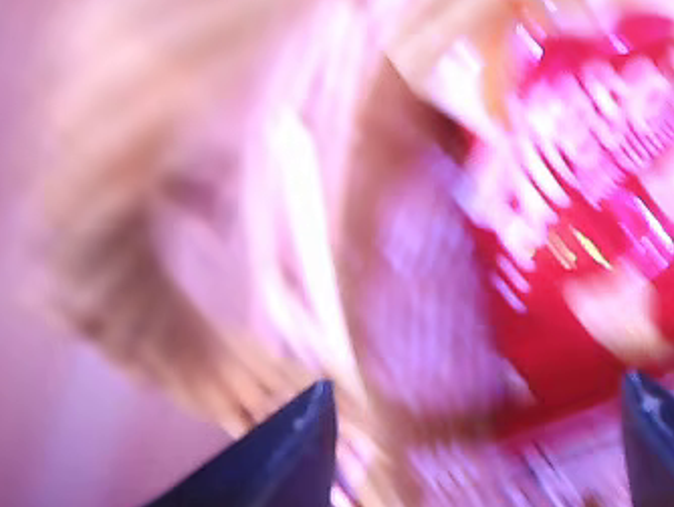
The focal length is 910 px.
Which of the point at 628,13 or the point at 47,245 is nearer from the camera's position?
the point at 628,13

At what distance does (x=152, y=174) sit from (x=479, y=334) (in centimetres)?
15.3

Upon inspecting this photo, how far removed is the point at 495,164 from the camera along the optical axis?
25.1cm

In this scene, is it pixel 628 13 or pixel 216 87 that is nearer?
pixel 628 13

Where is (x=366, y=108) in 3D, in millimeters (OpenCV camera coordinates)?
(7, -37, 230)

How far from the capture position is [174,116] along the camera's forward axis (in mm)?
360

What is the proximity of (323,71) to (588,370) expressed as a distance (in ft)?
0.369

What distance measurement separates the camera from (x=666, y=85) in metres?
0.235

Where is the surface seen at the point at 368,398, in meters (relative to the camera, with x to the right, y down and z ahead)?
(0.007, 0.032, 0.201)

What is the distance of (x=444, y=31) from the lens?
0.784 ft

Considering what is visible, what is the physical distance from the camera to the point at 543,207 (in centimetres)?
24.2

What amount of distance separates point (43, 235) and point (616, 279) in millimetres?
230

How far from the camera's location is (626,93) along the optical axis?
0.236 meters

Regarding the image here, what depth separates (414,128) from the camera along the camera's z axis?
265 millimetres

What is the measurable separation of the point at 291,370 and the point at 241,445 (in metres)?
0.089

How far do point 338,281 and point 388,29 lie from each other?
6.3 cm

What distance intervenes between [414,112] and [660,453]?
16.7cm

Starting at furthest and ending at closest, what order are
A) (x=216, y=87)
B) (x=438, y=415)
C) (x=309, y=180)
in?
(x=216, y=87) → (x=438, y=415) → (x=309, y=180)

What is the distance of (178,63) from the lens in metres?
0.363

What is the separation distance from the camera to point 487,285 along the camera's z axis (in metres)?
0.260

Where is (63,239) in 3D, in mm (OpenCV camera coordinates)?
(-104, -6, 368)

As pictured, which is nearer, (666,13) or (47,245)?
(666,13)

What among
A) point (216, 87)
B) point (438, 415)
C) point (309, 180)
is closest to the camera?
point (309, 180)
